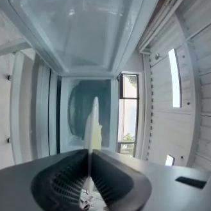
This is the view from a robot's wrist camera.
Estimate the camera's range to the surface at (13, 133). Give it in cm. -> approx. 28.0 centimetres
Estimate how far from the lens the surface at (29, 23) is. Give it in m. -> approx. 0.095 metres
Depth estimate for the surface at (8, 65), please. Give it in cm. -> approx. 63.3 centimetres
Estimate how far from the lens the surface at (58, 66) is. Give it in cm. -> approx. 24.8 centimetres
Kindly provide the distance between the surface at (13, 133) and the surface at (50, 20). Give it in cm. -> approx. 42.7 centimetres
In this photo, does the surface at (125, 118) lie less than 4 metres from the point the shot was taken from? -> yes
